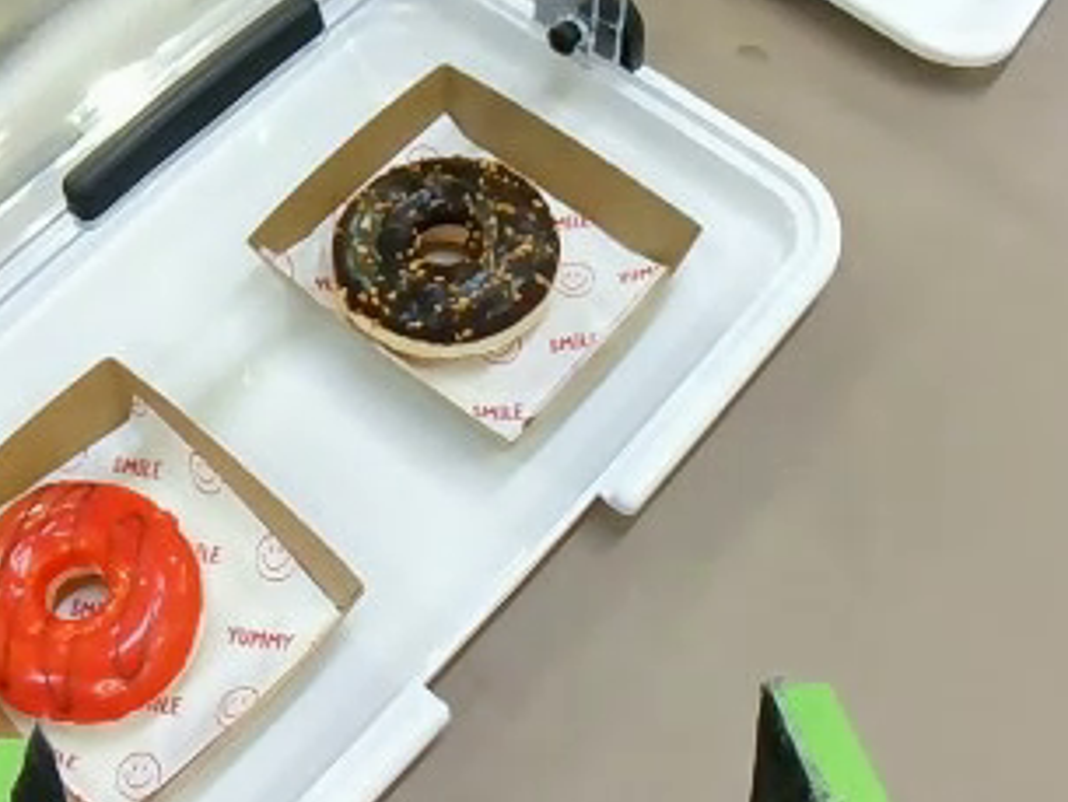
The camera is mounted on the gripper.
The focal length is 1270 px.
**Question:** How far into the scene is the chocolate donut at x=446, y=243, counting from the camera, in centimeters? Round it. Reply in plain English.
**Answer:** Relative to the camera, the chocolate donut at x=446, y=243 sits at a depth of 52 cm.

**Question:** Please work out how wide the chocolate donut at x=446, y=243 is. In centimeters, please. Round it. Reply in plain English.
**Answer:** The chocolate donut at x=446, y=243 has a width of 9 cm.

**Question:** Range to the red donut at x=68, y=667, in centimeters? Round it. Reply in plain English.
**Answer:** Measured from the camera, the red donut at x=68, y=667 is 43 cm away.

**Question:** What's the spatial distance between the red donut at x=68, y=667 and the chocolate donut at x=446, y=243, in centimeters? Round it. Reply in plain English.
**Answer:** The vector from the red donut at x=68, y=667 to the chocolate donut at x=446, y=243 has a length of 22 cm.

